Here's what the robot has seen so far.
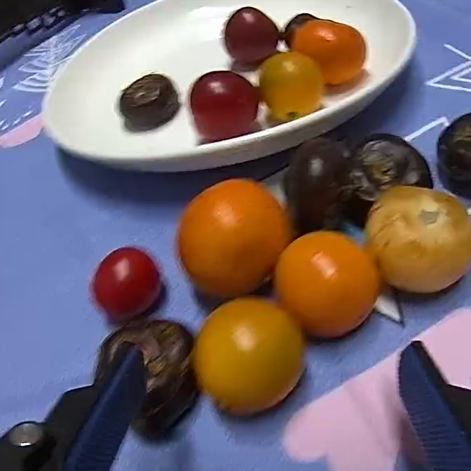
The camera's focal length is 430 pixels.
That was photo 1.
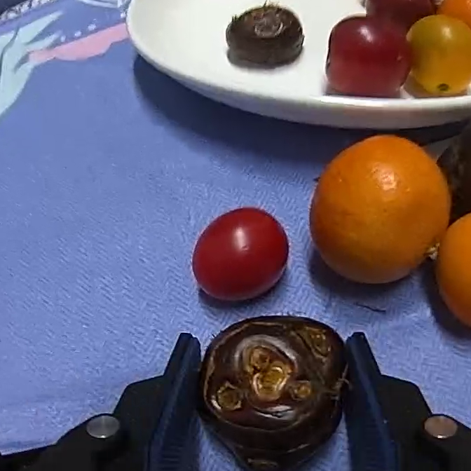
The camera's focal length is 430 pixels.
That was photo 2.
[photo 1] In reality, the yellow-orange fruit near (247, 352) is 4 cm wide.
